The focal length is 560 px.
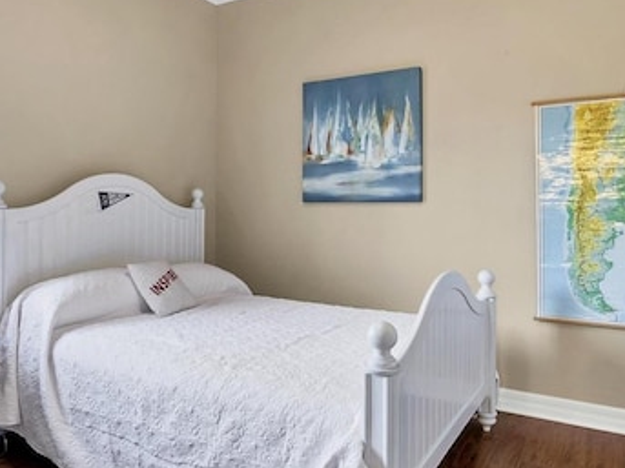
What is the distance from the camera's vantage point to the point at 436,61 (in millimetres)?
3499

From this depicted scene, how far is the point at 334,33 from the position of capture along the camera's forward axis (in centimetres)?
381

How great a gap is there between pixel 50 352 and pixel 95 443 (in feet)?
1.57

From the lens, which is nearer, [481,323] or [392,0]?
[481,323]

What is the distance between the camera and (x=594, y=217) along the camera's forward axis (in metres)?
3.11

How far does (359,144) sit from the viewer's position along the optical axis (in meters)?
3.73

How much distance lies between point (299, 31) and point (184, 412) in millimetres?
2863

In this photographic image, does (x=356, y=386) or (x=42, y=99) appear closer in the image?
(x=356, y=386)

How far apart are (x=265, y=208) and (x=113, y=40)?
1543 millimetres

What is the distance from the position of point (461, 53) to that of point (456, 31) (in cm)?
14

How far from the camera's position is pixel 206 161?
13.8 feet

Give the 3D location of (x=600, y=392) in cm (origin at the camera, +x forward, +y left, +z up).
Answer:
(316, -155, -86)

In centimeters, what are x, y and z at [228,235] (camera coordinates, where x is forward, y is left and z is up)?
(428, 66, -1)

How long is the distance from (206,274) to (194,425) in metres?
1.55

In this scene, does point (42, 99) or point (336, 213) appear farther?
point (336, 213)

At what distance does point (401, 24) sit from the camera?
141 inches

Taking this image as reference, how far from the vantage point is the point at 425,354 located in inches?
82.0

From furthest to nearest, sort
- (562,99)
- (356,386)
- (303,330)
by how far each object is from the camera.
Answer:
1. (562,99)
2. (303,330)
3. (356,386)

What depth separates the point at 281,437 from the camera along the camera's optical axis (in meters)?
1.81

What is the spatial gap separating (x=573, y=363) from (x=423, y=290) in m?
0.91

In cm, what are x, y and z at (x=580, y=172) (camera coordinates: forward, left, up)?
(314, -146, 34)

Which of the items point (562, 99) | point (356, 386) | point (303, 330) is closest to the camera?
point (356, 386)

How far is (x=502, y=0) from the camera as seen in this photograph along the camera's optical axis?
3.30m
